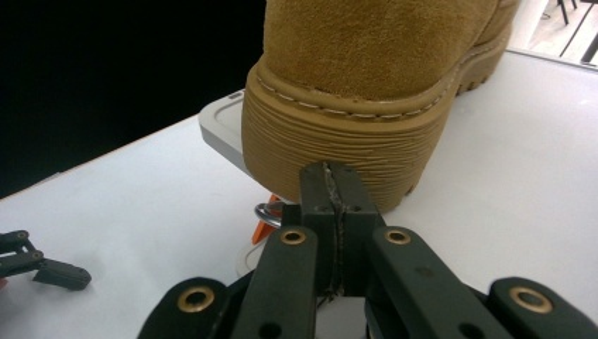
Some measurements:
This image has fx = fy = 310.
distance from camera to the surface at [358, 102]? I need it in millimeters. Roughly 120 millimeters
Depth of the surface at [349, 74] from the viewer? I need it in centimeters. Roughly 11.6 centimeters
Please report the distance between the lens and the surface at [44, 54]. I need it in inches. Roughly 32.3 inches
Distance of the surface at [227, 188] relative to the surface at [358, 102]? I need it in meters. Roughly 0.289 meters
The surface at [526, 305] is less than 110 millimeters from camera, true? Yes
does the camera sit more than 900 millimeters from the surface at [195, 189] No
